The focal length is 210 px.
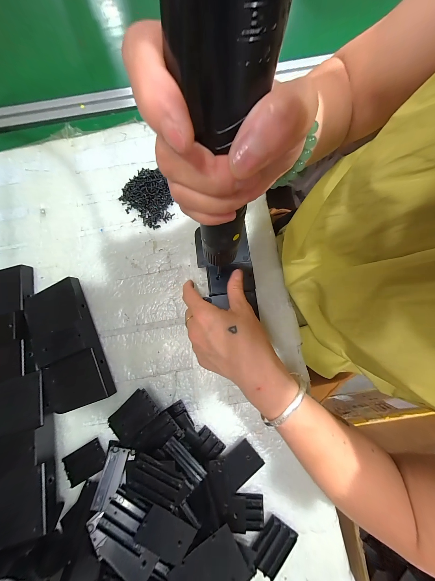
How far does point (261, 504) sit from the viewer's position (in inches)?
9.61

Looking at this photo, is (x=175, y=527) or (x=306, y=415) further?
(x=175, y=527)

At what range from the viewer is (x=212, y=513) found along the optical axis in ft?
0.75

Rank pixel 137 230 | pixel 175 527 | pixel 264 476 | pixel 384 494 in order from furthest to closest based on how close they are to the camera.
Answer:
pixel 137 230
pixel 264 476
pixel 175 527
pixel 384 494

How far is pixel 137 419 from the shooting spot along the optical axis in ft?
0.83

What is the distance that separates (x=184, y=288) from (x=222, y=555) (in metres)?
0.29

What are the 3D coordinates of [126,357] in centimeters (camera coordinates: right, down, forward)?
(-12.4, 9.0, 27.9)

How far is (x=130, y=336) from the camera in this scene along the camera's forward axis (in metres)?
0.28

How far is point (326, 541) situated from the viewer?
9.27 inches

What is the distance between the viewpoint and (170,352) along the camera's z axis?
0.909 feet

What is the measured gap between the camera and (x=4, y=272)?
11.24 inches

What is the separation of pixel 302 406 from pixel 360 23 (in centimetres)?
171.6

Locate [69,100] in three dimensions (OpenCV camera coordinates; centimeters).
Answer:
(-25.6, -32.8, 35.6)

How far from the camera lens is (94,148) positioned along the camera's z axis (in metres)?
0.33

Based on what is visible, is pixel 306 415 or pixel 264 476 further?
pixel 264 476

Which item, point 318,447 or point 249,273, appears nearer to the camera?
point 318,447

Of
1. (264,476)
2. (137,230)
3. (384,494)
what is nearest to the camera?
(384,494)

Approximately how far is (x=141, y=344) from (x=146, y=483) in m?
0.15

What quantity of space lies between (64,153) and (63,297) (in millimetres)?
241

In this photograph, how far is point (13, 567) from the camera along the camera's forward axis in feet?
0.72

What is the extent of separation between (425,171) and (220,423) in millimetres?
307

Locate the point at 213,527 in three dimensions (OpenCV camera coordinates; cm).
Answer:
(-0.5, 25.7, 22.3)

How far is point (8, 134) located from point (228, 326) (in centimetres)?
49.6
